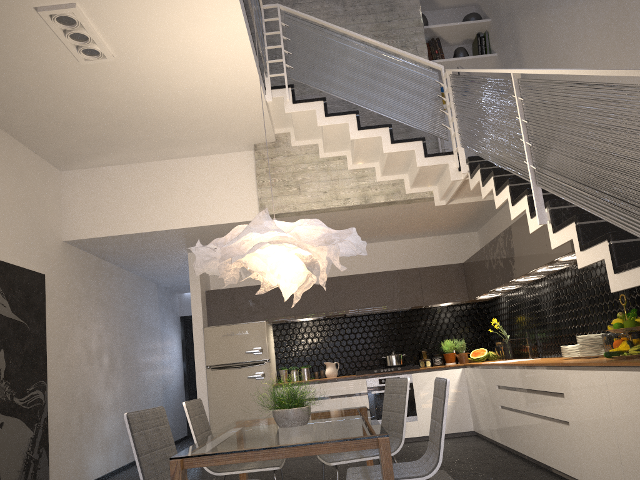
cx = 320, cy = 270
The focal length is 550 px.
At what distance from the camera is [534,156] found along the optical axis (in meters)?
3.30

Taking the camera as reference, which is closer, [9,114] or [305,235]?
[305,235]

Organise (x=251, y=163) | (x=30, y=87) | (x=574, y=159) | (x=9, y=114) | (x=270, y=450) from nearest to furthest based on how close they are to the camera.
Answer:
(x=270, y=450) < (x=574, y=159) < (x=30, y=87) < (x=9, y=114) < (x=251, y=163)

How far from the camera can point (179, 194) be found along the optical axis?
6246mm

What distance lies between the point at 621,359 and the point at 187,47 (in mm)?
3796

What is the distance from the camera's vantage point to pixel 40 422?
17.3 feet

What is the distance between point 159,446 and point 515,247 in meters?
3.89

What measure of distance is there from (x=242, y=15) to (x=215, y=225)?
8.84ft

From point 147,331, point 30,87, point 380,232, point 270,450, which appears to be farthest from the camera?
point 147,331

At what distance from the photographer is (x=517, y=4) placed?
5687mm

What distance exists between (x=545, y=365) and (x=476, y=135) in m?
1.92

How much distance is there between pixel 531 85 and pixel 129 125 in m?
3.78

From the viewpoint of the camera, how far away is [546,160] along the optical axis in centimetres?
314

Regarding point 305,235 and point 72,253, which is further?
point 72,253

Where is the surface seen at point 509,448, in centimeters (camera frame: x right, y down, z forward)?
(194, 182, 566)

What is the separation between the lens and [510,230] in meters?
5.56

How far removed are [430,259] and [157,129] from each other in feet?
13.8

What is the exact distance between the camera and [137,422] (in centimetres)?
295

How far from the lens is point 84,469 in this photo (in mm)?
6108

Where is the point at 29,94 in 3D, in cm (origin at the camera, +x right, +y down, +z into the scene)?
(-245, -148, 465)

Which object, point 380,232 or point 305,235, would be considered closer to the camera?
point 305,235

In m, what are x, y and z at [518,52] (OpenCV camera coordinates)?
(2.08, -2.28, 5.79)

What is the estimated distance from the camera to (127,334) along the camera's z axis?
7.84 meters
